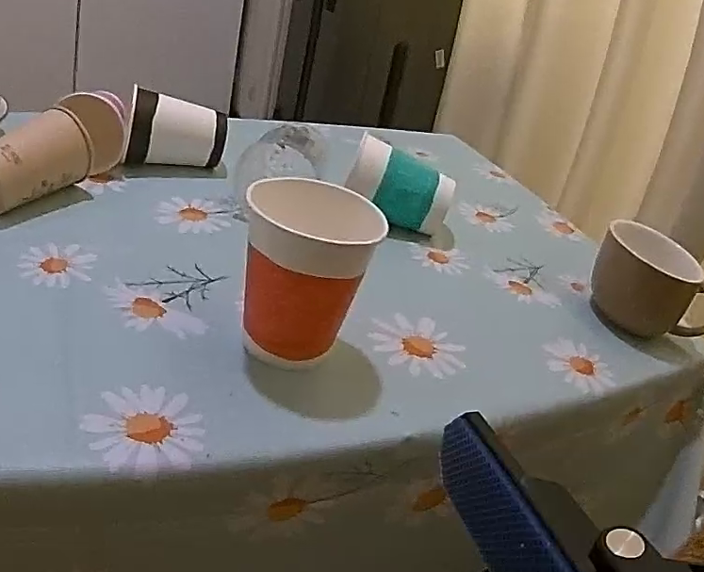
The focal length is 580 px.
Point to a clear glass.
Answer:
(286, 148)

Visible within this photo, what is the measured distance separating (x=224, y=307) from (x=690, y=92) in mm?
924

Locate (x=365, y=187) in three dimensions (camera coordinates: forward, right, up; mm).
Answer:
(483, 12, 82)

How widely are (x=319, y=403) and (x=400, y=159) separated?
25.7 cm

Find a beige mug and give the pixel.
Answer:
[648, 278]

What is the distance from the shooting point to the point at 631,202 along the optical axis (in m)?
1.069

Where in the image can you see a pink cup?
[114,99]

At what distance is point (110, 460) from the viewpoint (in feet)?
0.783

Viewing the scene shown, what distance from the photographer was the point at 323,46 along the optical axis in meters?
1.356

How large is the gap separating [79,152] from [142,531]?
0.970 ft

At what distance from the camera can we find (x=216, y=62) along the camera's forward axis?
1.686 metres

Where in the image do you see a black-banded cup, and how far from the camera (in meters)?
(174, 127), 0.486 meters

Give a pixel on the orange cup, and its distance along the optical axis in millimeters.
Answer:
(309, 275), 287 millimeters

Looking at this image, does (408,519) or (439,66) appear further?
(439,66)

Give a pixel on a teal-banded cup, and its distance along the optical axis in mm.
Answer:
[401,186], 486 mm

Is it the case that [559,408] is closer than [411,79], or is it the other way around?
[559,408]

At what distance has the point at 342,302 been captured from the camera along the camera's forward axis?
0.308 metres

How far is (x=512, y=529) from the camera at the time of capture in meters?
0.089

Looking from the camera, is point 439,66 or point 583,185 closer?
point 583,185

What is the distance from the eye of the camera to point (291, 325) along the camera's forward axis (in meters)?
0.307

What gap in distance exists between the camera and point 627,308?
1.471 feet

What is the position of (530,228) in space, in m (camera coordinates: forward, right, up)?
(0.603, 0.193, 0.058)

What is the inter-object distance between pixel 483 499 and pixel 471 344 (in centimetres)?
30.1
